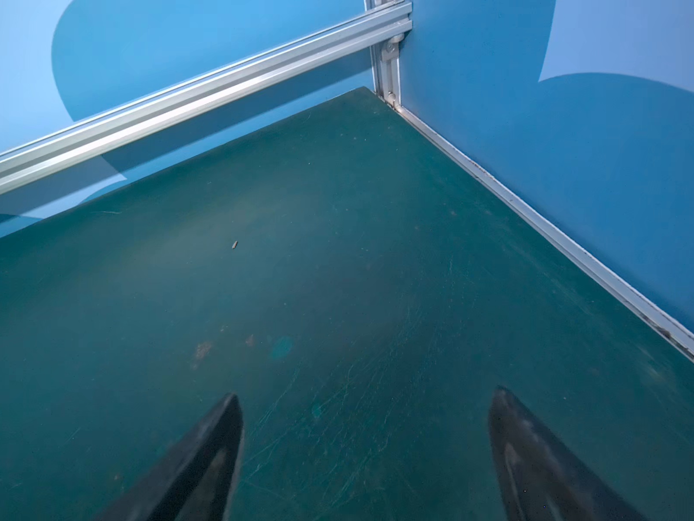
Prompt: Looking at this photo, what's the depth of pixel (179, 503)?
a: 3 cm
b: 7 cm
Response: b: 7 cm

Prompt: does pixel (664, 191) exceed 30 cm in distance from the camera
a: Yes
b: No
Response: b: No

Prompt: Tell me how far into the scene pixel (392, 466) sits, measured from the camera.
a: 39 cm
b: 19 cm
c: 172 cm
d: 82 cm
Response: b: 19 cm

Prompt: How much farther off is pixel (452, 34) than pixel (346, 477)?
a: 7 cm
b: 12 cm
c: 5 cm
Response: b: 12 cm

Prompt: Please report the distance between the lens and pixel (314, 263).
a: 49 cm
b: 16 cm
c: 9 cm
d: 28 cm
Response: d: 28 cm

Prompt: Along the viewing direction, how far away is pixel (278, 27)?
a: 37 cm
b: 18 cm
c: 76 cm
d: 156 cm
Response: a: 37 cm

